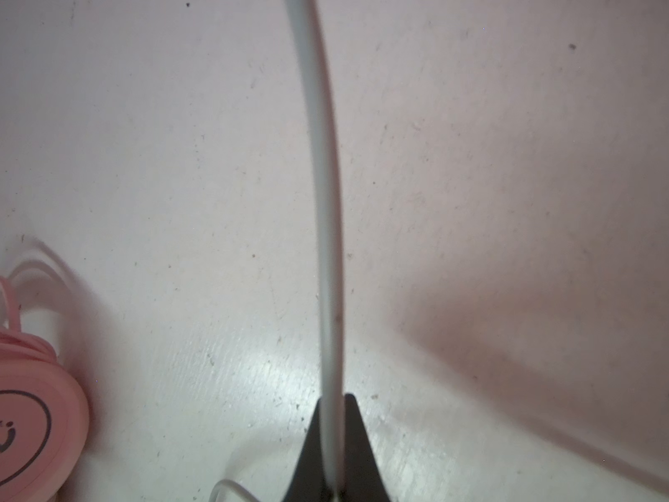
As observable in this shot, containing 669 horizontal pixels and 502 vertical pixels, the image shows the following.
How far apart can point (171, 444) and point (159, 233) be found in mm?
131

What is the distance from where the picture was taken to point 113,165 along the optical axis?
22.1cm

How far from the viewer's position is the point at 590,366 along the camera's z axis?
10.0 cm

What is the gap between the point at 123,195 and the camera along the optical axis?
214 mm

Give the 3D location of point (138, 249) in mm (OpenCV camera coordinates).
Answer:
(-142, -1, 206)

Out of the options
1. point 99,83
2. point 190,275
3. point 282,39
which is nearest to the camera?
point 282,39

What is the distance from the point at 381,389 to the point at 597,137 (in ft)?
0.418

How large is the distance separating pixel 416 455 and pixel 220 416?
11.4cm

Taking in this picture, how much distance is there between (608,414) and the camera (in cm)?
9.8

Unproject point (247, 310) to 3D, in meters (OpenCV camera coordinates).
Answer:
(-0.051, 0.032, 0.164)

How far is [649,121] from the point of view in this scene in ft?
0.314

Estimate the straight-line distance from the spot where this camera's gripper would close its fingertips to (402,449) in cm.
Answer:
5.5

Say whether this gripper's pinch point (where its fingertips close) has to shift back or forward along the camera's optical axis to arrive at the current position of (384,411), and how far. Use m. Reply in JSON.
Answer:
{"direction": "forward", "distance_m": 0.035}

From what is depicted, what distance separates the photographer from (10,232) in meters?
0.289

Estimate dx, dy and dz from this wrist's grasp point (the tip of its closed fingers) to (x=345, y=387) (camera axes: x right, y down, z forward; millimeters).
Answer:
(5, 13, 43)

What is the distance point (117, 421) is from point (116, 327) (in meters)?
0.064

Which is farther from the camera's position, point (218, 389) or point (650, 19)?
point (218, 389)

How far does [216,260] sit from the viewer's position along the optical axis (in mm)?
174

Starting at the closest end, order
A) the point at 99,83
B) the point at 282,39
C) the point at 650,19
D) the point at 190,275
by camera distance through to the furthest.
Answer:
the point at 650,19, the point at 282,39, the point at 190,275, the point at 99,83

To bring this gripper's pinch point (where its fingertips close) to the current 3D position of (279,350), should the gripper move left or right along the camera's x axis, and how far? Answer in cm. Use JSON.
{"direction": "left", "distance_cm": 3.0}

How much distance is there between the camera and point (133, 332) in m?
0.205

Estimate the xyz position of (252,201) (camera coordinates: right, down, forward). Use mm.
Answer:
(-48, -27, 164)

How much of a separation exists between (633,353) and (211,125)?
0.744 feet

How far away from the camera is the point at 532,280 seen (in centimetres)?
10.8

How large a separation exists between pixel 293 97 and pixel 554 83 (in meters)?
0.119

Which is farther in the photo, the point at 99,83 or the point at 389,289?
the point at 99,83
